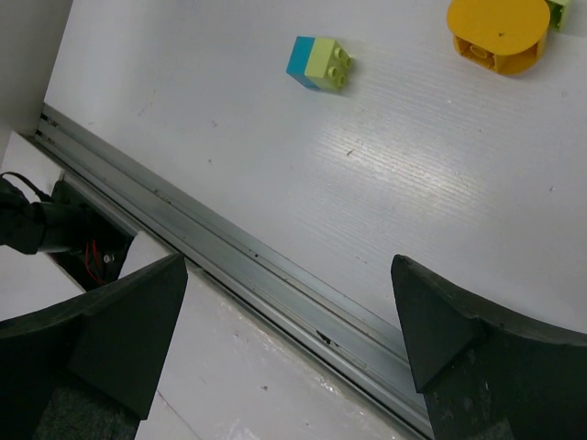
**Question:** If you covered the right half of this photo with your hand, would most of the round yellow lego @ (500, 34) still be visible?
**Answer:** no

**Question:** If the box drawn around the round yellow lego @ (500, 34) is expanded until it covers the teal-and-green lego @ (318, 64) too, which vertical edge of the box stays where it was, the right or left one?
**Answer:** right

